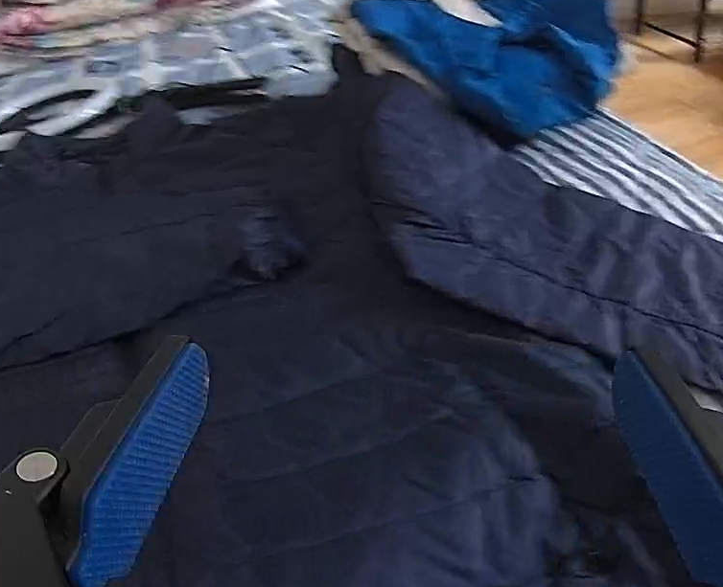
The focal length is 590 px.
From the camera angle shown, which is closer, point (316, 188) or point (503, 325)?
point (503, 325)

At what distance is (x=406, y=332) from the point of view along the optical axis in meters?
0.392

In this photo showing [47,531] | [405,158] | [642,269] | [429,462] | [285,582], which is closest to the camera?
[47,531]

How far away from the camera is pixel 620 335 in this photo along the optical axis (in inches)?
14.37

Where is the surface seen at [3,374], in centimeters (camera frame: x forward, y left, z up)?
(39.3, 27.2, -7.3)

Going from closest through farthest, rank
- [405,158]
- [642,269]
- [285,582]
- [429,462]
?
[285,582], [429,462], [642,269], [405,158]

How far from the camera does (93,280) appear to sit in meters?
0.477

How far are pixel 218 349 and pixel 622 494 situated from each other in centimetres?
27.0

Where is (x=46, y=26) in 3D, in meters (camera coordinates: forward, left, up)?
(1.011, 0.664, 0.518)

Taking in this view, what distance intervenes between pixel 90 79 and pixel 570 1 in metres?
0.924

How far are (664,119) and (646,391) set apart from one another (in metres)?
1.476

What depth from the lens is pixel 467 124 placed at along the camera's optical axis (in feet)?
1.816

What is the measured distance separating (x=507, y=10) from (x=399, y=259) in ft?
1.404

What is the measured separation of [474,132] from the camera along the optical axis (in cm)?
54.8

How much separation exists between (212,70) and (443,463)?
2.902 feet

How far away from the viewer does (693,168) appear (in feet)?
1.841

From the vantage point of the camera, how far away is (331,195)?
0.527 m

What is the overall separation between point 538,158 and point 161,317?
398mm

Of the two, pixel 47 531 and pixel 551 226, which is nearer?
pixel 47 531

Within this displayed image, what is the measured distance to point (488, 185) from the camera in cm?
50.3

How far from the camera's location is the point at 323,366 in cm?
37.7

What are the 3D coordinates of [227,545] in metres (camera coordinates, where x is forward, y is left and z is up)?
(0.276, 0.067, -0.129)

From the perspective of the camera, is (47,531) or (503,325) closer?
(47,531)
